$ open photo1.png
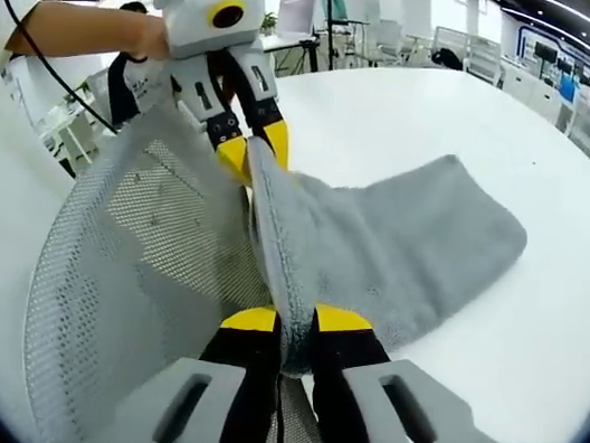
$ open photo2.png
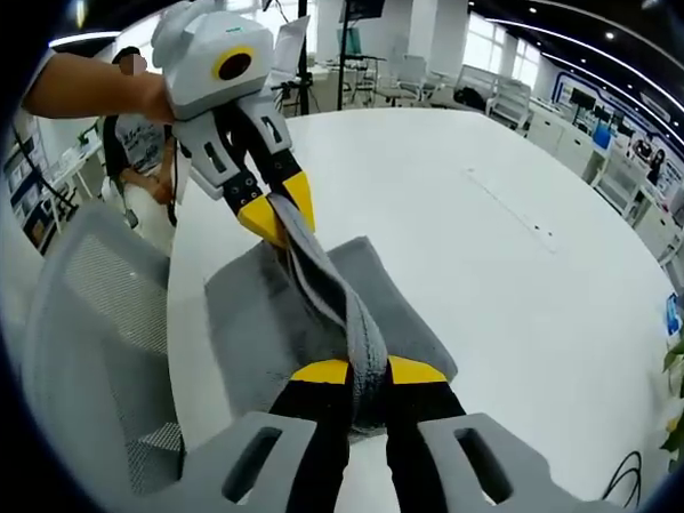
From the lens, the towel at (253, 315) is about 245 millimetres away.
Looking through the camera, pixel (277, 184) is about 176 millimetres away.
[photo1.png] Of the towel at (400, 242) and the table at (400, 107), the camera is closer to the towel.
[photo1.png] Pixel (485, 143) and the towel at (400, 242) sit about 382 millimetres from each other.
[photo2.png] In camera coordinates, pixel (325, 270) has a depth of 143 millimetres.
